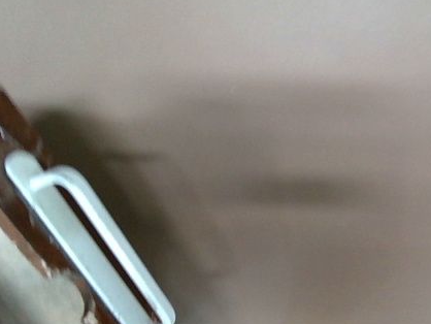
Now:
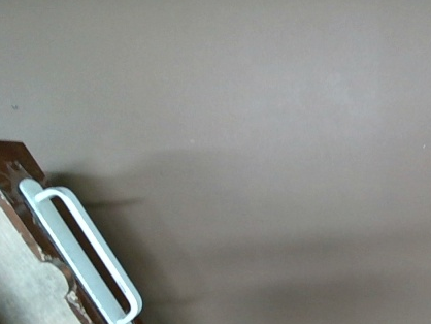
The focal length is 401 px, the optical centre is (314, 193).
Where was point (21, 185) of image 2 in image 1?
[7, 166]
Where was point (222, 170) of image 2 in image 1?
[267, 133]
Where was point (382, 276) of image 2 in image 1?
out of view
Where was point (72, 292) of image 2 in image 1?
[90, 314]
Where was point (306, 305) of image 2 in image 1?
[346, 290]
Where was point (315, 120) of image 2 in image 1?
[398, 84]
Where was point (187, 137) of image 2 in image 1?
[224, 85]
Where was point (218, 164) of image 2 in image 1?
[262, 125]
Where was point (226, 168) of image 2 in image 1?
[273, 131]
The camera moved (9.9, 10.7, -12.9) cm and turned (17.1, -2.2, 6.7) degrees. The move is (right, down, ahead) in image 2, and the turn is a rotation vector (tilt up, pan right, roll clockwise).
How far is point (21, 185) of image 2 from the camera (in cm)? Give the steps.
Match in image 1: (7, 166)
Lens distortion: small
With the camera's turn undone = (7, 166) rotated by (-17.1, 2.2, -6.7) degrees = (26, 322)
Parallax in y = 322 - 185 = 137 px
Pixels from centre = 322 - 193 = 129 px
Depth = (focal length * move down - pixels from centre * move ahead) / parallax = (401 * 10.7 - 129 * (-12.9)) / 137 = (4290.7 - (-1664.1)) / 137 = 5954.8 / 137 = 43.5 cm
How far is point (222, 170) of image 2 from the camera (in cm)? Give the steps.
Match in image 1: (267, 133)
Lens distortion: small
With the camera's turn undone = (267, 133) rotated by (-17.1, 2.2, -6.7) degrees = (283, 258)
Parallax in y = 258 - 170 = 88 px
Pixels from centre = 258 - 193 = 65 px
Depth = (focal length * move down - pixels from centre * move ahead) / parallax = (401 * 10.7 - 65 * (-12.9)) / 88 = (4290.7 - (-838.5)) / 88 = 5129.2 / 88 = 58.3 cm
